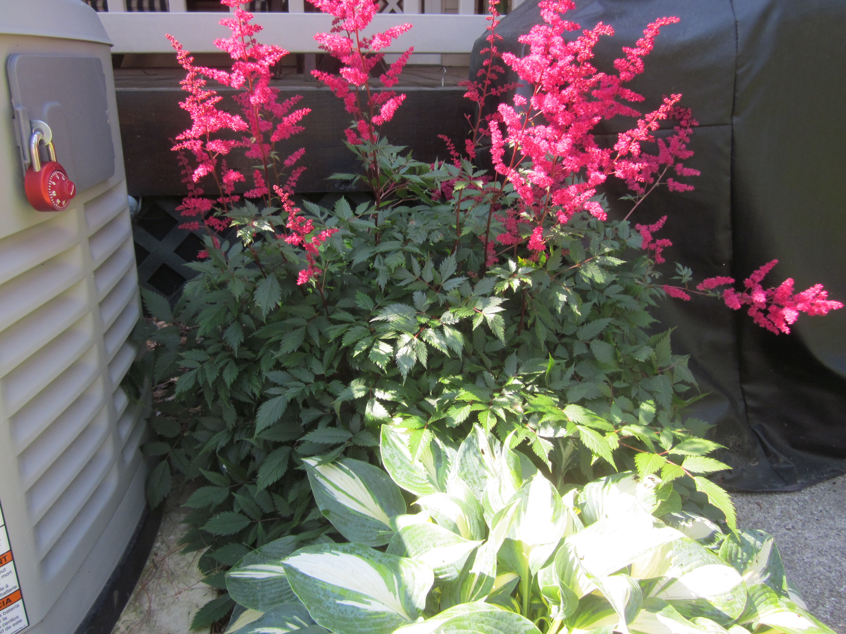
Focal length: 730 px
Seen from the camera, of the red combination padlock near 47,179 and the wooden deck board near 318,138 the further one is the wooden deck board.
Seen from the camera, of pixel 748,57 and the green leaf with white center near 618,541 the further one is pixel 748,57.
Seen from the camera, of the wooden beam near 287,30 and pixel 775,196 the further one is the wooden beam near 287,30.
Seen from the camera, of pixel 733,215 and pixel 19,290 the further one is pixel 733,215.
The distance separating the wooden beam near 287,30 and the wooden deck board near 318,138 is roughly 235 millimeters.
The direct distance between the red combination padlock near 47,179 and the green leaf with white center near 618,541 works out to 664 millimeters.
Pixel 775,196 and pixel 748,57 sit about 214 millimeters from each other.
